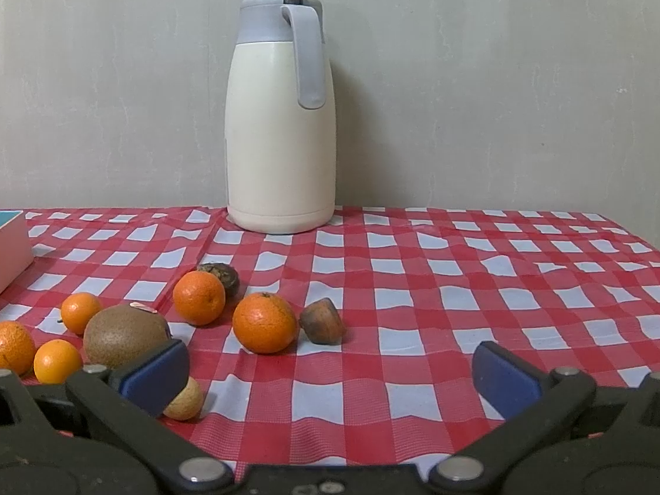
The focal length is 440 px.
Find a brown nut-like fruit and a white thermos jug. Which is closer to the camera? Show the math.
Brown nut-like fruit: pixel (322, 326), depth ≈ 28.4 cm
White thermos jug: pixel (280, 96), depth ≈ 42.7 cm
Comparison: 28.4 < 42.7
Closer to the camera: brown nut-like fruit
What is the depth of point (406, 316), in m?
0.327
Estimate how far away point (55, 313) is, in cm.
30.8
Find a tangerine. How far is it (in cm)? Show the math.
Location: (263, 318)
Edges: (233, 323), (297, 323)
Size in the image = 297 - 233 = 64 px
Real size ≈ 4.2 cm
Distance from the camera = focal length × real size / size in the image = 440 × 4.2 / 64 = 28.9 cm
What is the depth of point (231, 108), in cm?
45.6
